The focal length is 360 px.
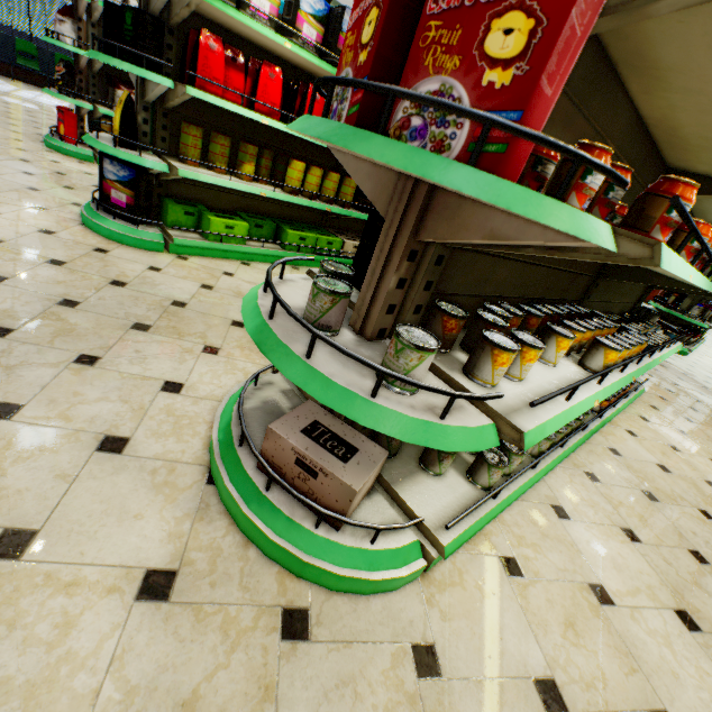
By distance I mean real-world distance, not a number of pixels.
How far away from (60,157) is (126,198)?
310 centimetres

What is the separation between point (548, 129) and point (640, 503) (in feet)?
7.77

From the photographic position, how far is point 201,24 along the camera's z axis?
3070 mm

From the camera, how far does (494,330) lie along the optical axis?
1329 mm

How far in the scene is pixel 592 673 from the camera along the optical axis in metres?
1.30

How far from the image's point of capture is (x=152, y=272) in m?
2.91

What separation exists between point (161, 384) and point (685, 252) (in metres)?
2.51

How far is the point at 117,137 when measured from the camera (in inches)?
114

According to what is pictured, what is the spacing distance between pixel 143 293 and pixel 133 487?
1.70 meters

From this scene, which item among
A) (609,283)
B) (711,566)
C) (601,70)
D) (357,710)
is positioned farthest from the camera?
(609,283)

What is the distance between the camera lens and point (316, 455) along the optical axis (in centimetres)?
126

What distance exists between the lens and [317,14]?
3265 millimetres

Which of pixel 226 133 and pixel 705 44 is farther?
pixel 226 133

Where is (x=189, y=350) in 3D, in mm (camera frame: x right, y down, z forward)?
(-1006, -30, 2174)

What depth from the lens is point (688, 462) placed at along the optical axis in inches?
124

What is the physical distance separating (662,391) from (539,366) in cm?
454

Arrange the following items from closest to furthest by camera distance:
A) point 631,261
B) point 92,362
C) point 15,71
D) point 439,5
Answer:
point 439,5
point 631,261
point 92,362
point 15,71

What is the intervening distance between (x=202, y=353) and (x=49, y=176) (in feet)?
12.6

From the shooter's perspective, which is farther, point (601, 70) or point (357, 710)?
point (601, 70)

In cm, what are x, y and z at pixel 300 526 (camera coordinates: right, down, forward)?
(-19, 60, 126)

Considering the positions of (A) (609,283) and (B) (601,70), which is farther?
(A) (609,283)

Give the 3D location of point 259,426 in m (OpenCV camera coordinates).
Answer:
(-0.43, 0.31, 1.61)

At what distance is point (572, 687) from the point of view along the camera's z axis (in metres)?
1.24
